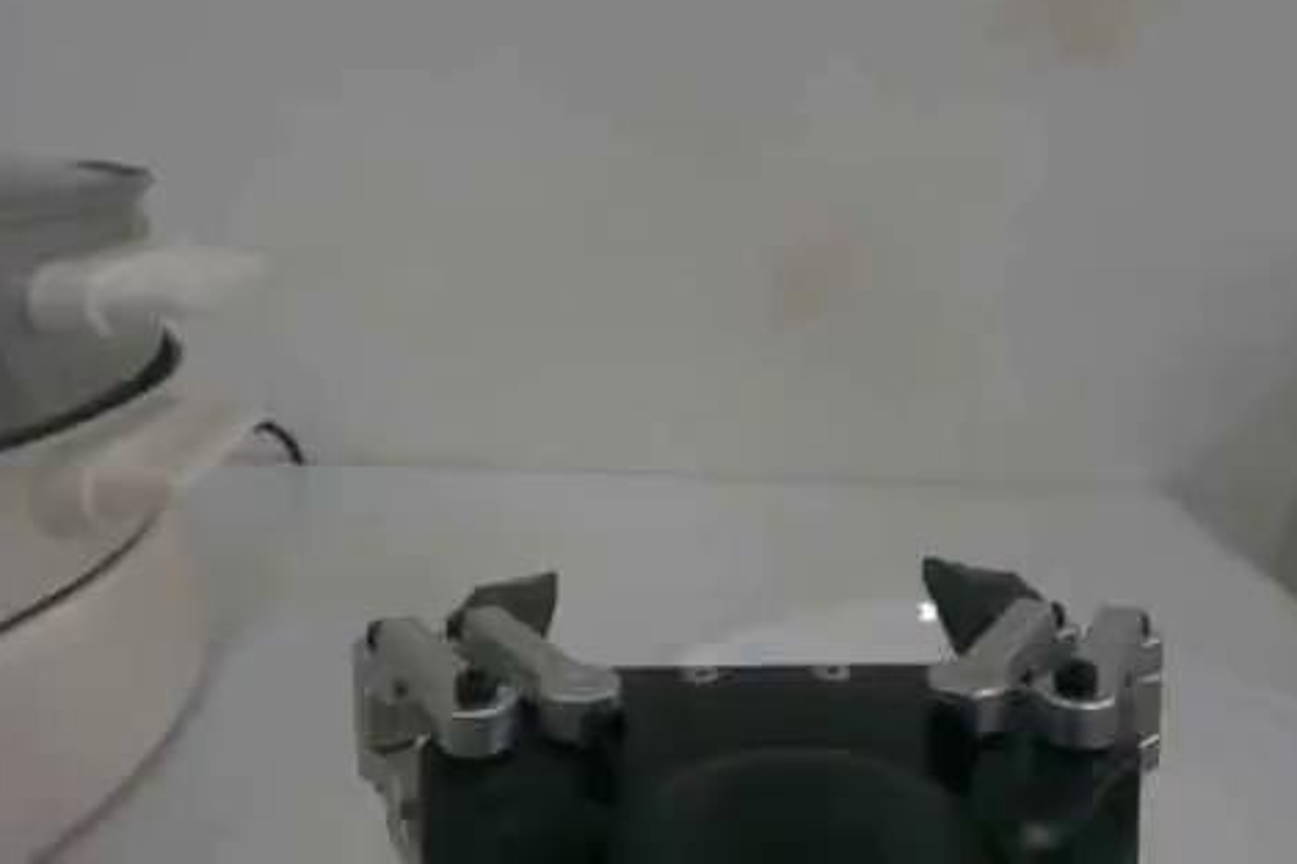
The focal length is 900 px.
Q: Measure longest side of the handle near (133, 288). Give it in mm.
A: Probably 76 mm.
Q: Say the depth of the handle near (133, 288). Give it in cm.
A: It's about 27.5 cm away.
